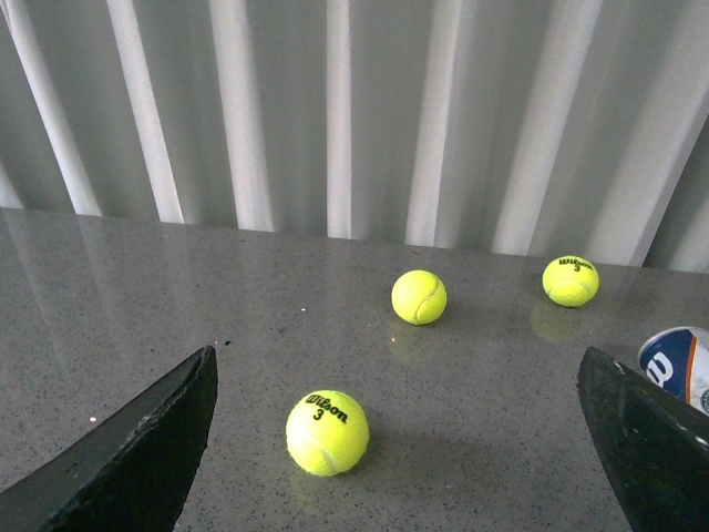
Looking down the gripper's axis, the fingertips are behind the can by two hundred four millimetres.
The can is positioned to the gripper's right.
